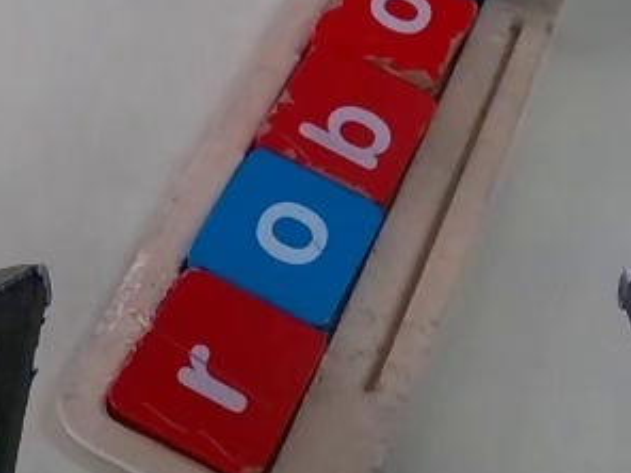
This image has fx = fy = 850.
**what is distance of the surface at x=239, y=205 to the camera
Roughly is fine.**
~17 centimetres

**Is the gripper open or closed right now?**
It looks open

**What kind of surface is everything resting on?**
A plain, pale grey-white surface

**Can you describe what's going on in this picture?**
A worn, pale holder with a long groove along one side lies diagonally on a light surface. It holds a row of square letter tiles, three red and one blue, with white lowercase letters reading "robo" from the bottom up, though the top tile is cut off by the edge of the photo. Dark parts that look like gripper fingertips show at the left and right edges.

